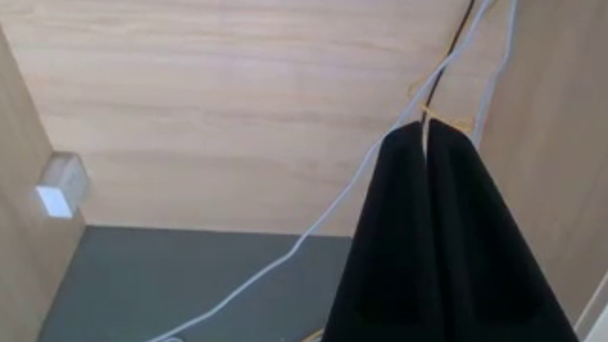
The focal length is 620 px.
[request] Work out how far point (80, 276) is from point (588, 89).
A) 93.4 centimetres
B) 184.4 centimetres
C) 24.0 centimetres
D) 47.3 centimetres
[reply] A
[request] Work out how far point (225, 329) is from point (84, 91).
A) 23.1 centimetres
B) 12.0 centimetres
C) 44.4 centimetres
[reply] C
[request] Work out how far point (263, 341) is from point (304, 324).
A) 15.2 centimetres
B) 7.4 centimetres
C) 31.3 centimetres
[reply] B
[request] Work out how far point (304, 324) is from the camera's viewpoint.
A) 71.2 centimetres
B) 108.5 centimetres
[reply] B
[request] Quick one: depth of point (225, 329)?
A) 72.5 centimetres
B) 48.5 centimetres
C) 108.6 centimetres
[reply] C
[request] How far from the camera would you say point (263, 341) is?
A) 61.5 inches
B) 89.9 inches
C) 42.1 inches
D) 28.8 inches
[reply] C
